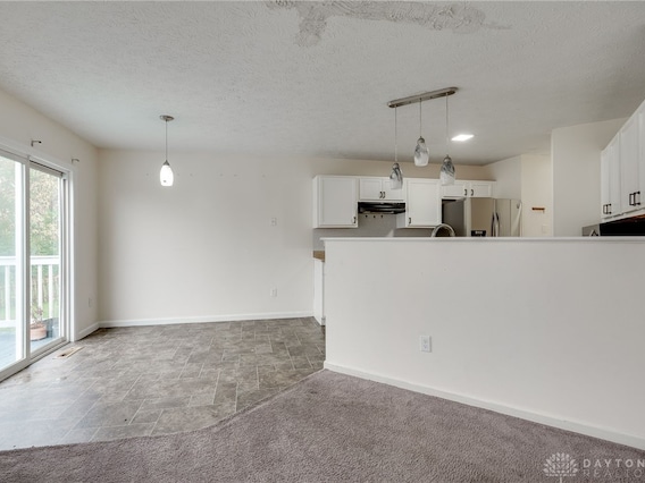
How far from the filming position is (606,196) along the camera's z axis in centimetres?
315

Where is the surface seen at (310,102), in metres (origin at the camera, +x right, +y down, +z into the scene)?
(-0.12, -1.33, 2.84)

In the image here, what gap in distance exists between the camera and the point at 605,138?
3453 mm

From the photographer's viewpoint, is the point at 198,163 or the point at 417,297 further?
the point at 198,163

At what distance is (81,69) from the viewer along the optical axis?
214 centimetres

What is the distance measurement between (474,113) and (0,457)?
4586 mm

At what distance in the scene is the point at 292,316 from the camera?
478 centimetres

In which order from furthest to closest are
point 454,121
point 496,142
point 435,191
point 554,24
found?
1. point 435,191
2. point 496,142
3. point 454,121
4. point 554,24

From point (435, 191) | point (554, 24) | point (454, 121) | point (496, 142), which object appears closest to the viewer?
point (554, 24)

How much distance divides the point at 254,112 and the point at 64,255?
2.93 metres

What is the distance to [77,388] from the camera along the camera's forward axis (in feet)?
7.98

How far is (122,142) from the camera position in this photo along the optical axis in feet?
12.7

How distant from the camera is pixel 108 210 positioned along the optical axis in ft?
13.7

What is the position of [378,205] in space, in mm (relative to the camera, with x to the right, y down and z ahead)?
(884, -577, 4843)

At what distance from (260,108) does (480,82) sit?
1.96 meters

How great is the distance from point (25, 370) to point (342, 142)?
4.31 meters

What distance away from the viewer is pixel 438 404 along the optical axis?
7.55ft

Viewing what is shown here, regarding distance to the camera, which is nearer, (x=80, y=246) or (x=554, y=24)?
(x=554, y=24)

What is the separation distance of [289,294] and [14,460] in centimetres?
344

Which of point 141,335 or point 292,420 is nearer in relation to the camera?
point 292,420

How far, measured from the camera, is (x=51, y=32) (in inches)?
68.7

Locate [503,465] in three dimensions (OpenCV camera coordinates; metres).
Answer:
(0.99, 1.24, 1.70)

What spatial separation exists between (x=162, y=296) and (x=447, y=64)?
4.48m
